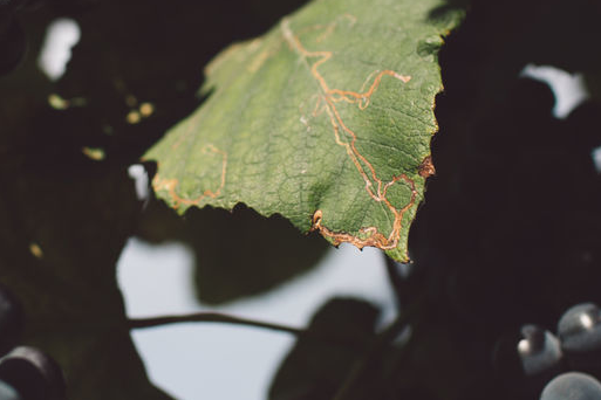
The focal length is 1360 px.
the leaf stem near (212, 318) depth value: 36.4 cm
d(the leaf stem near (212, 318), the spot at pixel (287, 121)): 7.0 cm
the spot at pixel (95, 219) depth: 36.2 cm
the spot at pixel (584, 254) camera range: 32.8 cm
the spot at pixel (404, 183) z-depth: 30.1 cm
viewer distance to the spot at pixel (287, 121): 32.3 cm
